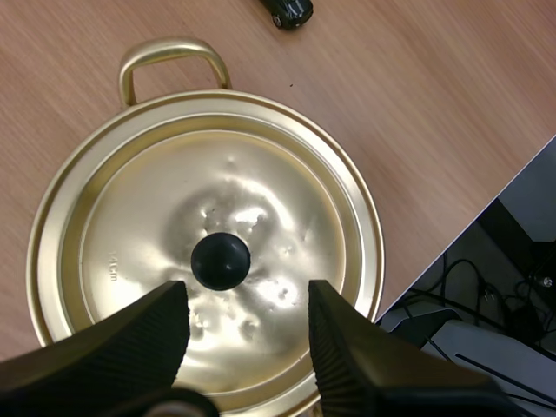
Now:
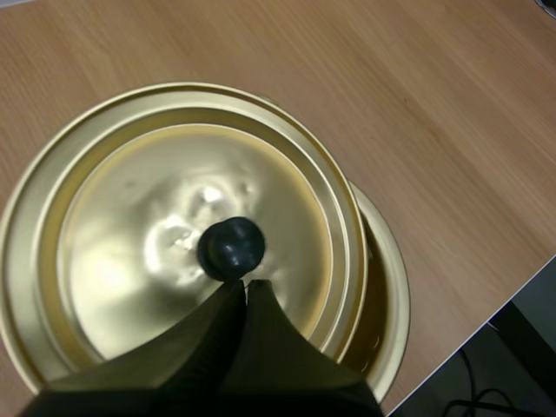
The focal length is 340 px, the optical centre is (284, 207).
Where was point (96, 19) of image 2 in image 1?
out of view
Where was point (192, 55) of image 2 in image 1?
out of view
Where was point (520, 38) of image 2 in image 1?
out of view
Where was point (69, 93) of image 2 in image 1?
out of view
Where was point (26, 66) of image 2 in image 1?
out of view
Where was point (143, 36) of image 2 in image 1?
out of view
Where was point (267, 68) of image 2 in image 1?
out of view
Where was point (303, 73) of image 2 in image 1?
out of view
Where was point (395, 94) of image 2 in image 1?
out of view
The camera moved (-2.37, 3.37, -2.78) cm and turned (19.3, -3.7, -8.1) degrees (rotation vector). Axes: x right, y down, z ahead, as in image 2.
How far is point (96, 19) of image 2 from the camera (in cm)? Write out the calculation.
In image 1: out of view, so can't triangulate
Depth ≈ 32.4 cm
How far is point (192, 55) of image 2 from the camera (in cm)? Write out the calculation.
In image 1: out of view, so can't triangulate
Depth ≈ 32.6 cm
